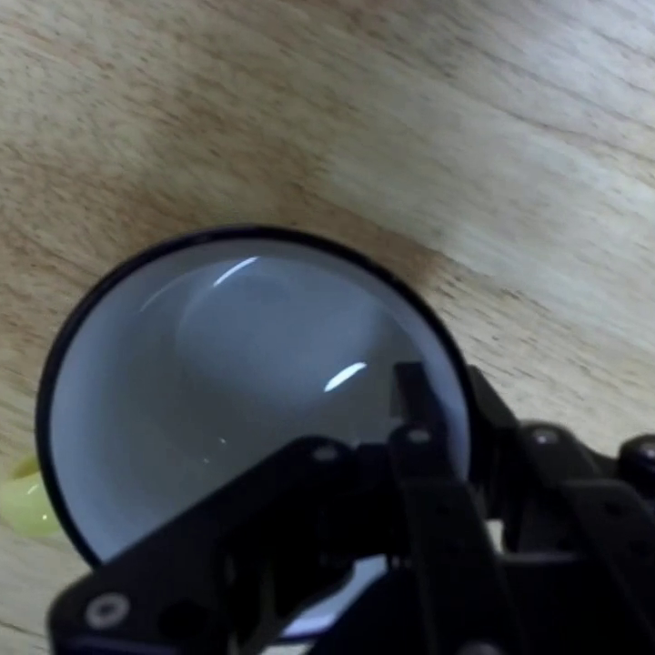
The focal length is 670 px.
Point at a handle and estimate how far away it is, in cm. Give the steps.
Location: (28, 503)
Opposite edges: (12, 469), (36, 537)
Span in the image = sqrt((36 - 12)^2 + (537 - 469)^2) = 72 px
True span ≈ 2.7 cm
Depth = focal length * true span / span in the image = 670 * 2.7 / 72 = 25.1 cm
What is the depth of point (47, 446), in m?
0.152
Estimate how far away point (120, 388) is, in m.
0.178
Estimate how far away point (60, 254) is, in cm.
23.0
